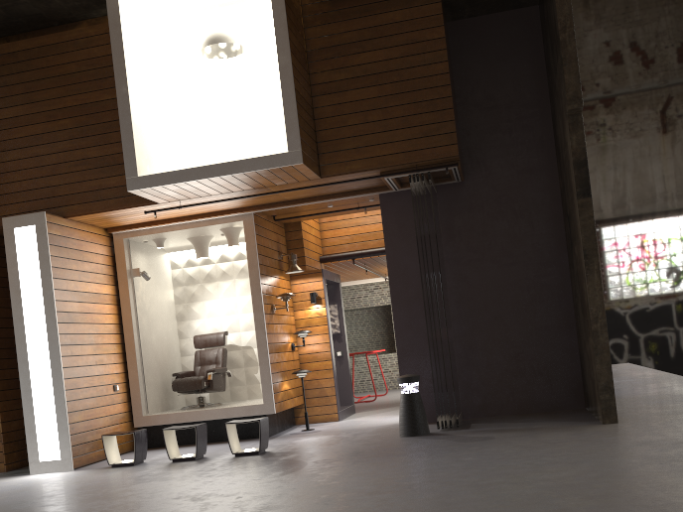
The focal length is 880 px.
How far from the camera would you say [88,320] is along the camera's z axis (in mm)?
11077

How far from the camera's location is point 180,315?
13.6 meters

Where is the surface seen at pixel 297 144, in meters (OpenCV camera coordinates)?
(-0.47, -1.17, 9.44)

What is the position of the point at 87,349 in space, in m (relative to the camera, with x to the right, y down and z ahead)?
(-3.19, 1.17, 10.92)

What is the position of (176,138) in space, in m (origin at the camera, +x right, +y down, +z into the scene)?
(-2.07, -1.46, 11.16)

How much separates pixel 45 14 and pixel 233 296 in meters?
4.69

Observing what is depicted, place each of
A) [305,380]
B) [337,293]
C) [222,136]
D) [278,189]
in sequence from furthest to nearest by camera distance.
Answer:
[337,293]
[305,380]
[222,136]
[278,189]

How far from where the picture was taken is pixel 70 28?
11.8m

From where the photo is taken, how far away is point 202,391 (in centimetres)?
1282

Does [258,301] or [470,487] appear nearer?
[470,487]

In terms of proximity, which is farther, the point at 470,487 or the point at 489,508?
the point at 470,487

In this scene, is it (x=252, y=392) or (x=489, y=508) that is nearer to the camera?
(x=489, y=508)

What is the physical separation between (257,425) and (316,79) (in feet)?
15.0

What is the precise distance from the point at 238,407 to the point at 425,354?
257 cm

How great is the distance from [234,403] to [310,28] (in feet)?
17.5

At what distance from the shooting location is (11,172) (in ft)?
36.3

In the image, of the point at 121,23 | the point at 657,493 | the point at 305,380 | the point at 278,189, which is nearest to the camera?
the point at 657,493

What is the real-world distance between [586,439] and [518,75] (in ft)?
17.2

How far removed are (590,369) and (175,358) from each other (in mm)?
6390

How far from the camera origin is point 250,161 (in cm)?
951

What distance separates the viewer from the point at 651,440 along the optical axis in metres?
7.43

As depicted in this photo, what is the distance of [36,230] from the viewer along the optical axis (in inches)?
409

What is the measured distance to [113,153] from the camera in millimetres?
10829
